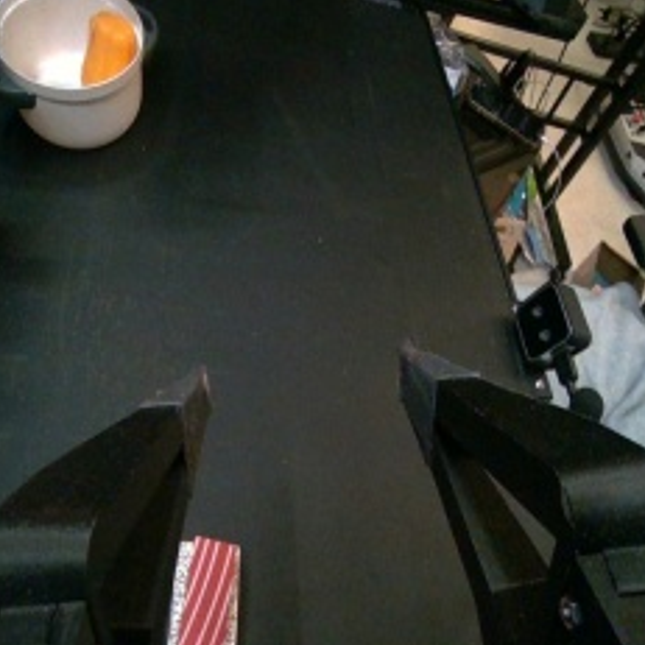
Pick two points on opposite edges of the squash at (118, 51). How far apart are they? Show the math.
Actual span ~ 3.9 cm
Edges: (89, 46), (135, 54)
Apparent span = sqrt((135 - 89)**2 + (54 - 46)**2) = 47 px
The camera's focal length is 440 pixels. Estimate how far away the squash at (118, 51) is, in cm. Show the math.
Depth = focal length * actual span / apparent span = 440 * 3.9 / 47 = 36.5 cm
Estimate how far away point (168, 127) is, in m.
0.41
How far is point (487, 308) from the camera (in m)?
0.41
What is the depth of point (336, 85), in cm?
49.9
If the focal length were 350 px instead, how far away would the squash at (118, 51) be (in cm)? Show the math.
Depth = focal length * actual span / apparent span = 350 * 3.9 / 47 = 29.0 cm
